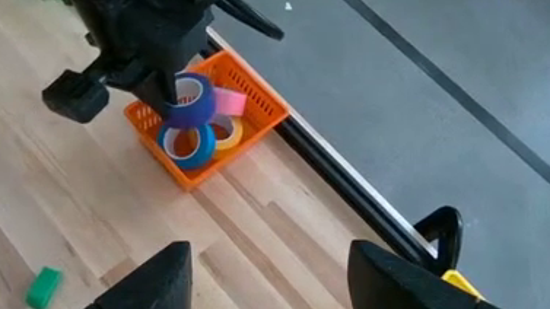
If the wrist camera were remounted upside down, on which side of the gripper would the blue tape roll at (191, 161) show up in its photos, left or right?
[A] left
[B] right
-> B
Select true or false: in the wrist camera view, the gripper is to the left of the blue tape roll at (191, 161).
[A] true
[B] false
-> B
